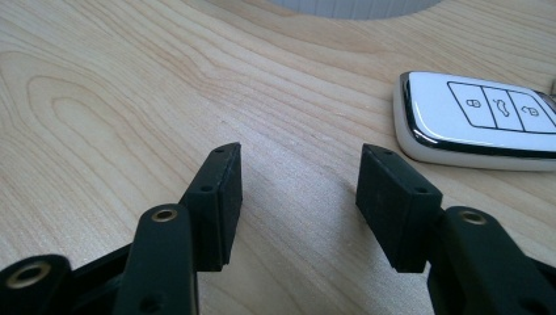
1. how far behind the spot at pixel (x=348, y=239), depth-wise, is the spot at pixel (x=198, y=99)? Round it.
3 cm
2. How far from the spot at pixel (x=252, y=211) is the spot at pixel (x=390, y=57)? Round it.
11 cm
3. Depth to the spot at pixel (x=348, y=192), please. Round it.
11 cm
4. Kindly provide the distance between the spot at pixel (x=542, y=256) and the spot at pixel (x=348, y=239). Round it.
7 cm
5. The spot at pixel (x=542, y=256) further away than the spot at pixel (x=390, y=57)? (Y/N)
N
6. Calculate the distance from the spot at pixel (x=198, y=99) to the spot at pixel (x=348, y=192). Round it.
8 cm
